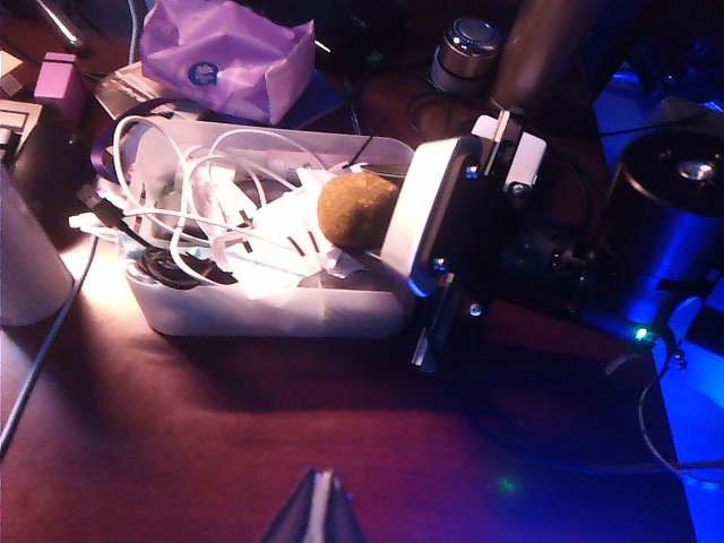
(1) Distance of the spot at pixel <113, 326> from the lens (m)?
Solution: 0.406 m
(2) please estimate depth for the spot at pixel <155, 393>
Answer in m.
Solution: 0.386 m
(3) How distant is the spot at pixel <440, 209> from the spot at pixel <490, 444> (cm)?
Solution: 24.8 cm
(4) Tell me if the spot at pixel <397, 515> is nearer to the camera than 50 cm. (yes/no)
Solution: yes
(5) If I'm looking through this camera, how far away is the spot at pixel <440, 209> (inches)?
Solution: 9.2 in
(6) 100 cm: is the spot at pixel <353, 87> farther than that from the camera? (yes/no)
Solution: no
